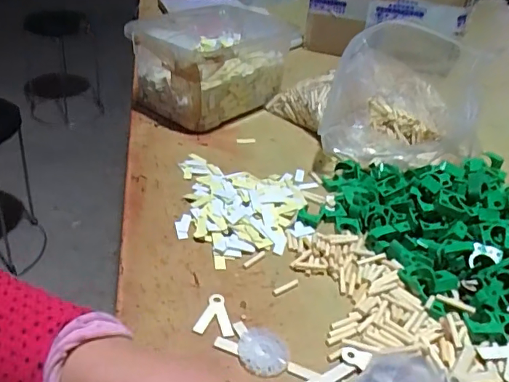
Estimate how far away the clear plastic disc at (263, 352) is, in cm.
37.8
